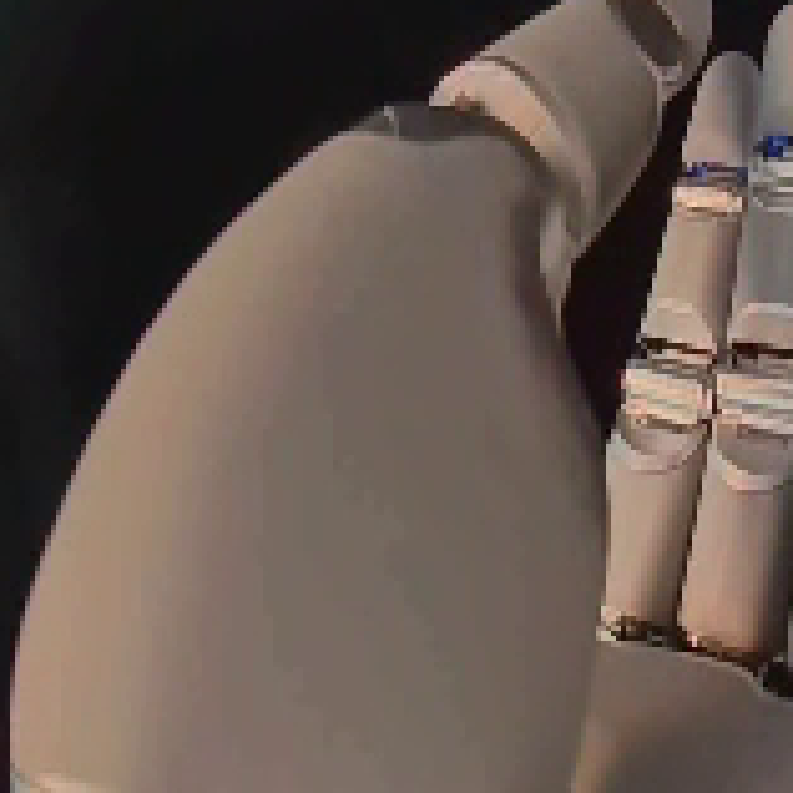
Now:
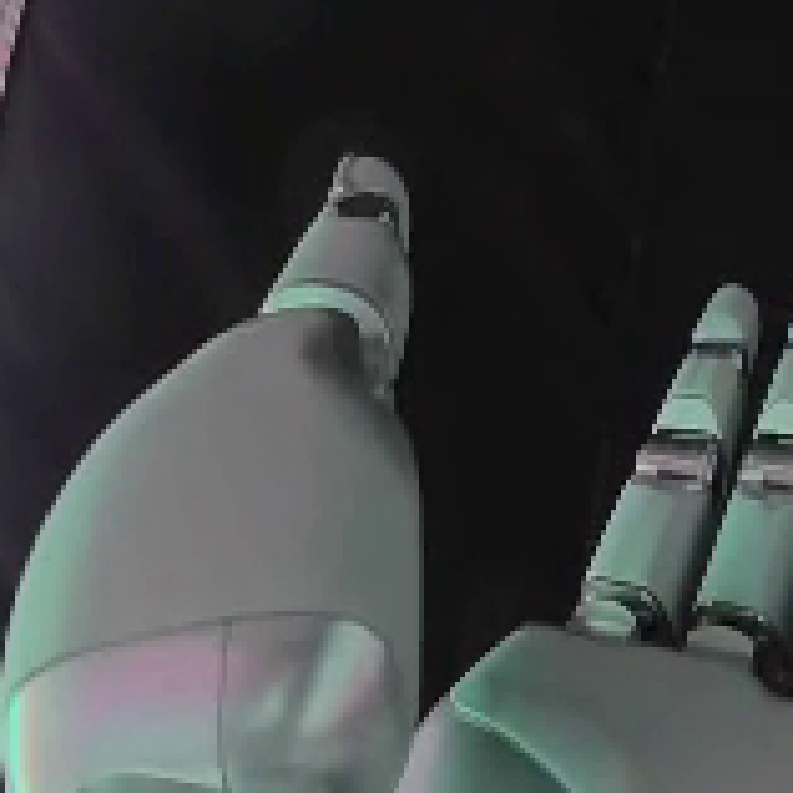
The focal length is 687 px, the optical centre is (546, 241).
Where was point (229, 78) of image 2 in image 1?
[64, 126]
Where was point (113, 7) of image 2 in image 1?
out of view
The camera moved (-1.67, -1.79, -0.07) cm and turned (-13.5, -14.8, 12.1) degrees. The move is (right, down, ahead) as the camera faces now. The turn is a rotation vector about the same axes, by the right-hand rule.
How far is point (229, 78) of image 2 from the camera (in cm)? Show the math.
Same point in image 1: (64, 126)
Lens distortion: too large to triangulate
Depth: about 72.4 cm
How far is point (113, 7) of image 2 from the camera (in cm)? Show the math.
Same point in image 1: out of view, so can't triangulate
Depth: about 84.3 cm
